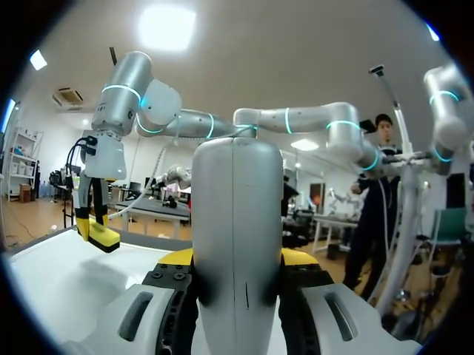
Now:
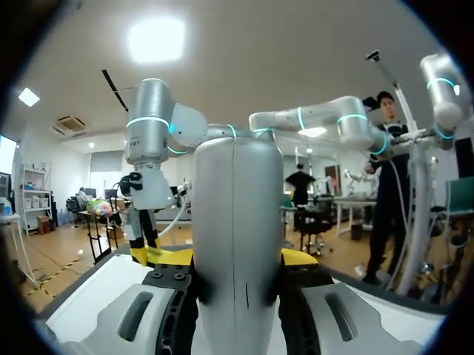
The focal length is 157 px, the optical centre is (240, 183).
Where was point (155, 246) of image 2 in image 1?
[102, 223]
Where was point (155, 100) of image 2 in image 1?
[134, 71]
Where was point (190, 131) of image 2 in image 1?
[161, 108]
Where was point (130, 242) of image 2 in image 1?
[75, 210]
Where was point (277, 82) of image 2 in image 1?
[276, 90]
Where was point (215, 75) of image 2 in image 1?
[216, 73]
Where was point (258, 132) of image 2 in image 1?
[240, 128]
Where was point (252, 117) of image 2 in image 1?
[238, 113]
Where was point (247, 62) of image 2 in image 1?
[251, 65]
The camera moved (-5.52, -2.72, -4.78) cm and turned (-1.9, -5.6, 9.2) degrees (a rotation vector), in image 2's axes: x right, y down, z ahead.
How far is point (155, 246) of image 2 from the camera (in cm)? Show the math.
In image 1: (102, 223)
Lens distortion: too large to triangulate
Depth by eye ≈ 30.5 cm
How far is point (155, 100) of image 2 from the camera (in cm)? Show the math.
In image 1: (134, 71)
Lens distortion: too large to triangulate
Depth by eye ≈ 25.6 cm
